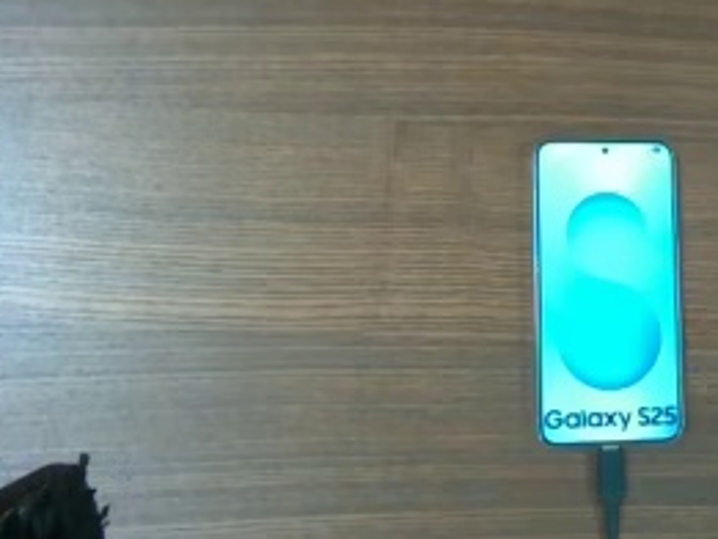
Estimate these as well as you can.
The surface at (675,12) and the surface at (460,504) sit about 26.6 cm from each other.
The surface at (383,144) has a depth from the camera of 43.2 cm.
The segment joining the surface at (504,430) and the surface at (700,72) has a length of 20.5 cm.
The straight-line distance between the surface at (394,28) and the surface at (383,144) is 5.8 cm.
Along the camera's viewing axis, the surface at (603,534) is 42.1 cm out.
